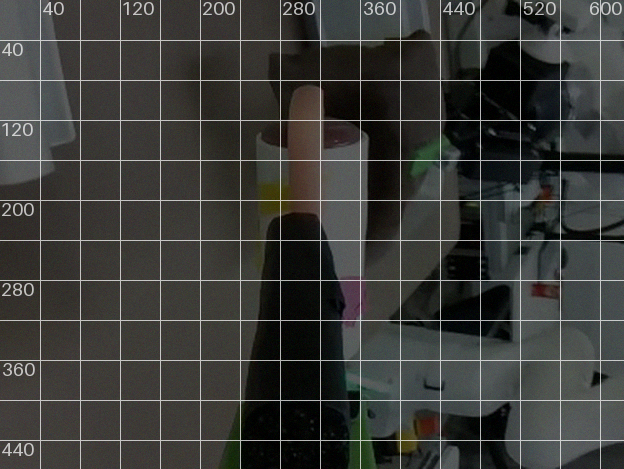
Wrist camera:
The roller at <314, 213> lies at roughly 18 cm from the camera.
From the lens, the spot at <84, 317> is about 36 cm away.
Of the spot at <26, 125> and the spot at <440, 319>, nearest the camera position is the spot at <26, 125>.
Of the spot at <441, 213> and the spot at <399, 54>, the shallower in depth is the spot at <399, 54>.
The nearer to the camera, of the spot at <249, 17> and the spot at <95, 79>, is the spot at <95, 79>.
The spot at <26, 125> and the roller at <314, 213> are 13 cm apart.
